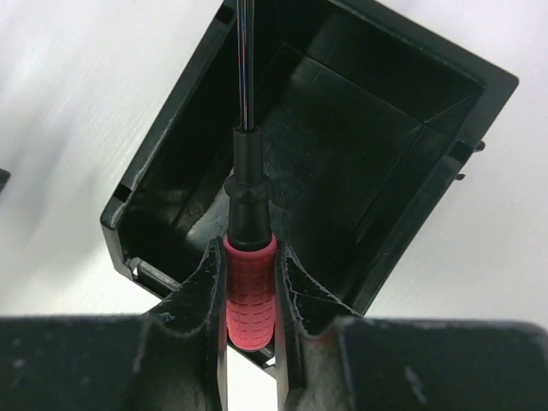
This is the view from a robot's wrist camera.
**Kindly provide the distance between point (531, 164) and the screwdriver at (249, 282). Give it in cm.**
Approximately 18.9cm

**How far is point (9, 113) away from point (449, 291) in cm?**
Approximately 31.4cm

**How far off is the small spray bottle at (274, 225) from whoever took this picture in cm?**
No small spray bottle visible

